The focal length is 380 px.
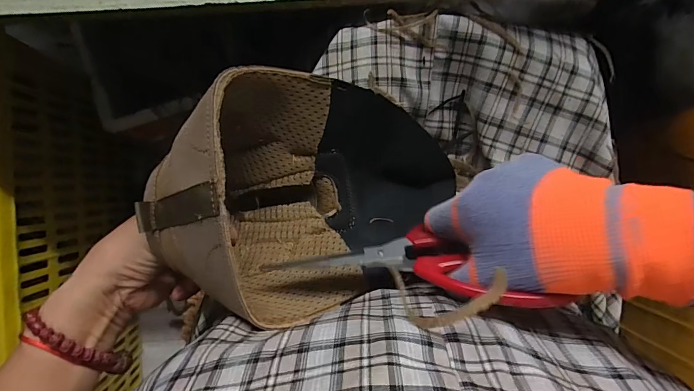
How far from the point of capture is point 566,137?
330 mm

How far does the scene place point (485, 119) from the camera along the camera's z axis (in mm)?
327

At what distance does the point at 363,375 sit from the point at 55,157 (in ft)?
2.05

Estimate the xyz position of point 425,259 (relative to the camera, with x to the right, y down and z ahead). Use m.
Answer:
(0.048, 0.039, 0.231)

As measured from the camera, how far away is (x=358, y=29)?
318mm

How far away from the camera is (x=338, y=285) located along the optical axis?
26.3cm

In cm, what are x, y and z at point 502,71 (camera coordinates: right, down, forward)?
(12.9, -10.2, 31.4)

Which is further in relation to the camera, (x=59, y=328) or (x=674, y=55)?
(x=674, y=55)

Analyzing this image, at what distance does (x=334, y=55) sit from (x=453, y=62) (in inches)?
4.12

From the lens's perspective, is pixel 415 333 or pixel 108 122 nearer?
pixel 415 333

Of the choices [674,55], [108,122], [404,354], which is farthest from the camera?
[674,55]

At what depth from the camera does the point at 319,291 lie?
10.24 inches

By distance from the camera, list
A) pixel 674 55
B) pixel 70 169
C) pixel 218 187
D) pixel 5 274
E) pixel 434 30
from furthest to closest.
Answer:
pixel 674 55 → pixel 70 169 → pixel 5 274 → pixel 434 30 → pixel 218 187

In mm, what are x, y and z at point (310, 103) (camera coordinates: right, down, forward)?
(-26, -66, 271)

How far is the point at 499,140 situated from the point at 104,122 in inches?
26.06

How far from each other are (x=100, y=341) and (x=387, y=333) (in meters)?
0.22

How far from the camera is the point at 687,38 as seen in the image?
0.78 metres

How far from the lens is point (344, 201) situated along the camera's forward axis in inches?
11.80

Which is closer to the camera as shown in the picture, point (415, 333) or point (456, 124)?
point (415, 333)

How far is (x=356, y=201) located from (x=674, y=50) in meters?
0.86

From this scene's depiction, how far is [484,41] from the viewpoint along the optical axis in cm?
31.2

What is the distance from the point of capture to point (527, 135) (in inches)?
13.10

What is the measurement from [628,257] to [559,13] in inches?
30.44
